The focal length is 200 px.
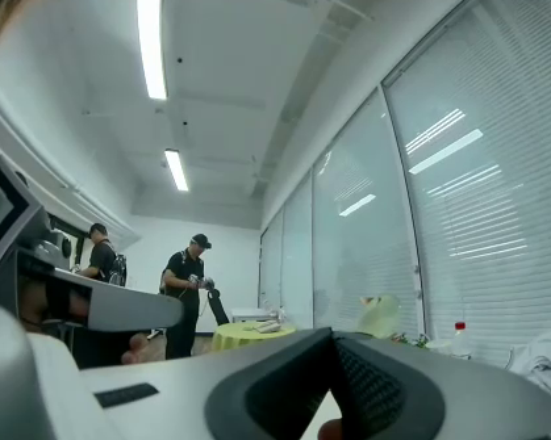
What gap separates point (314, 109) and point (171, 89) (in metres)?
1.882

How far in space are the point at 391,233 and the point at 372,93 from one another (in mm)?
967

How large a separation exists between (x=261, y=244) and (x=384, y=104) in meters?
4.413

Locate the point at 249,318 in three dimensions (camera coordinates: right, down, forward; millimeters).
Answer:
(-420, 1387, 2701)

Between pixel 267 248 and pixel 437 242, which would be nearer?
pixel 437 242

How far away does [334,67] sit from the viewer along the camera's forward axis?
1768mm

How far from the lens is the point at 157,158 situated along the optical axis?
3.732 meters

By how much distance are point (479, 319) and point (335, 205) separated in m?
1.175

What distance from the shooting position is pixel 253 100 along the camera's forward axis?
8.310ft

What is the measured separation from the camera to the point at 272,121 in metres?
2.749

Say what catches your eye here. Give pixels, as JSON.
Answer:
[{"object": "pale cup", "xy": [379, 315]}]

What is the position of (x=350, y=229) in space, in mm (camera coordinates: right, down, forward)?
(475, 57, 1200)

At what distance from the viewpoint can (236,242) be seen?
4944 mm

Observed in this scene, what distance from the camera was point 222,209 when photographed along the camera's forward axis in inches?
199.95

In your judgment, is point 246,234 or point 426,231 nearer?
point 426,231

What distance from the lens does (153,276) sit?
14.041 feet

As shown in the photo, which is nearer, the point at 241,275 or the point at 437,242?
the point at 437,242

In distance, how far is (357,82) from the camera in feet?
4.207
